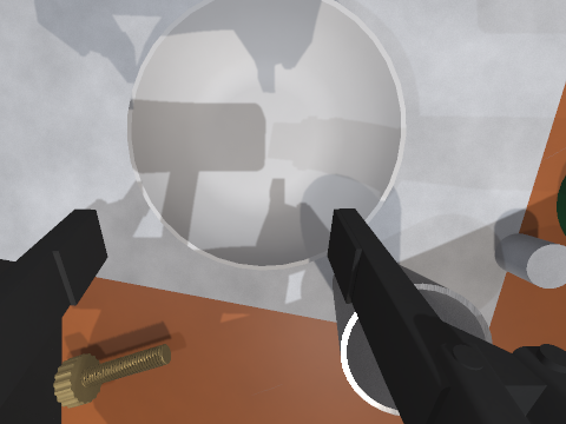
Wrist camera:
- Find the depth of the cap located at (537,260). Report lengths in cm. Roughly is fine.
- Roughly 22 cm from the viewpoint.
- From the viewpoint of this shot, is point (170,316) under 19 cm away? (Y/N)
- N.
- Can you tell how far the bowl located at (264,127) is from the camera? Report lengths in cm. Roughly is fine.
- Roughly 23 cm.
